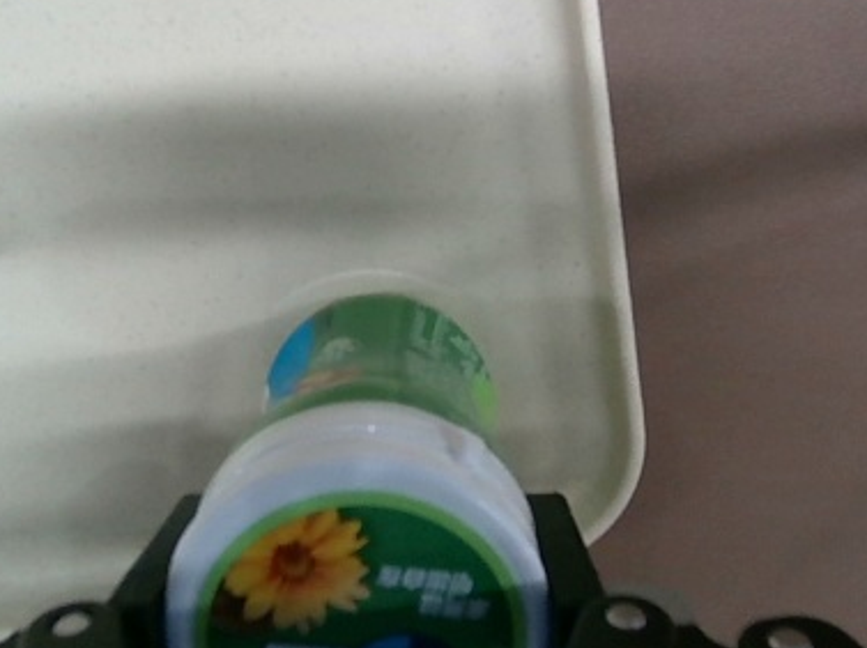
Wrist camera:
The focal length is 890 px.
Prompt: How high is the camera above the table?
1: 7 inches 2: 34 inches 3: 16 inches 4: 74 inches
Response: 1

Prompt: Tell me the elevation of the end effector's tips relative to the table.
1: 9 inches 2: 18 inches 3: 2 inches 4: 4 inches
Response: 3

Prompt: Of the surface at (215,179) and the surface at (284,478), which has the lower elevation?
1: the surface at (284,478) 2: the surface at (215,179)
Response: 2

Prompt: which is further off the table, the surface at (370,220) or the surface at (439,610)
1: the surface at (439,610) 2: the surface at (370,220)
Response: 1

